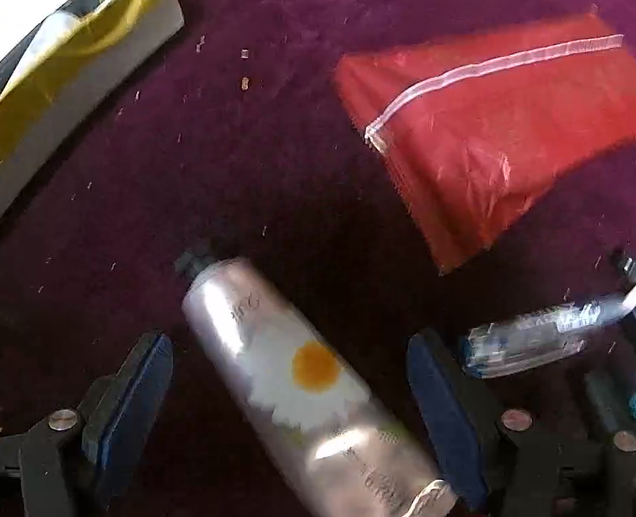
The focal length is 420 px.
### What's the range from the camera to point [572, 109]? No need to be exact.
0.13 meters

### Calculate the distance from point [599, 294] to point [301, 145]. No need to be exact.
0.13 meters

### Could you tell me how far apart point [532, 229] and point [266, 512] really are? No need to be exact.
0.13 meters

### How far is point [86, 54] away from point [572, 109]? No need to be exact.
0.18 meters

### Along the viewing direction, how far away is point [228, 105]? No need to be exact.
0.15 meters

